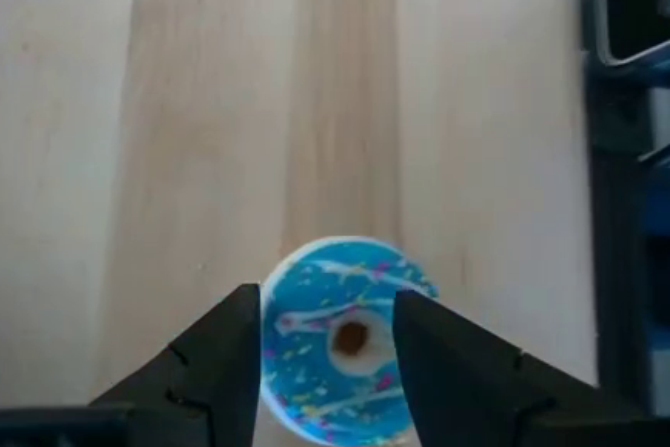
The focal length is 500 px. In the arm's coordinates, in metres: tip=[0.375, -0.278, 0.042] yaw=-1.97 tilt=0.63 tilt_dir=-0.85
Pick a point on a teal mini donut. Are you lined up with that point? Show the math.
Teal mini donut: at (342, 344)
Going straight down, the gripper lands at: (335, 308)
Gap right in the picture ~ 0.002 m
Gap up in the picture ~ -0.007 m
Picture right, in the arm's axes = (cos(yaw), sin(yaw)) = (cos(-1.97), sin(-1.97)) = (-0.389, -0.921)
Picture up, in the arm's axes = (-sin(yaw), cos(yaw)) = (0.921, -0.389)
Move = gap right * picture right + gap up * picture up = 0.002 * (-0.389, -0.921) + (-0.007) * (0.921, -0.389) = (-0.007, 0.001) m
New position = tip + move = (0.375, -0.278) + (-0.007, 0.001) = (0.368, -0.277) m
Length of the move = sqrt((-0.007)**2 + 0.001**2) = 0.007 m
Lined up (within 0.02 m)? 0.007 < 0.02, so yes
